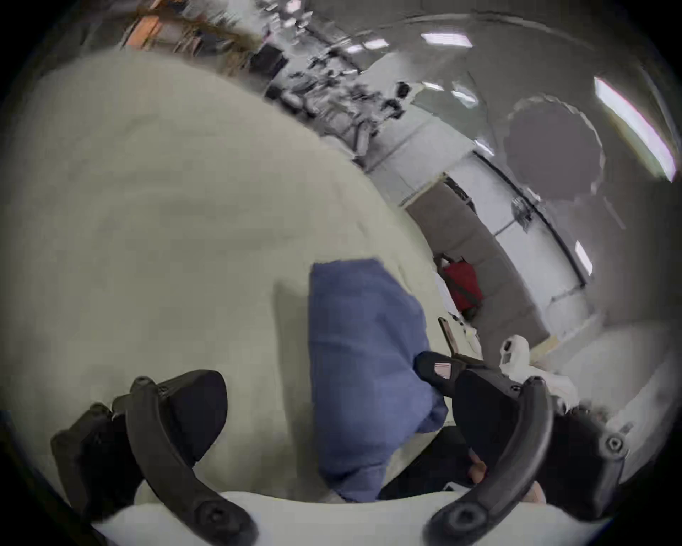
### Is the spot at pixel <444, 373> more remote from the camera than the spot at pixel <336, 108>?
No

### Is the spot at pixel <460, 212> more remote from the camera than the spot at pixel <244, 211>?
Yes

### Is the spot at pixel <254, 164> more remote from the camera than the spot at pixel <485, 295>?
No

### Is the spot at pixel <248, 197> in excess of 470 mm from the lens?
No

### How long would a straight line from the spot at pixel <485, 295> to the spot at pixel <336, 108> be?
3984 mm

